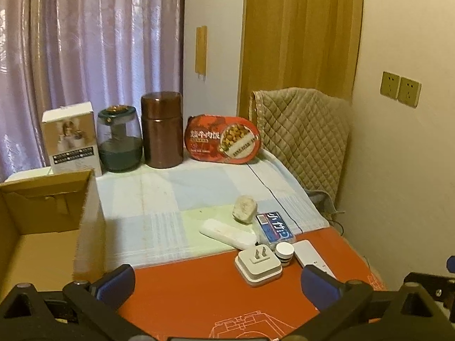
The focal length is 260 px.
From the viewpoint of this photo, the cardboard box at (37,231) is 17.2 in away.
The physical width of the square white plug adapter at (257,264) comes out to 2.5 in.
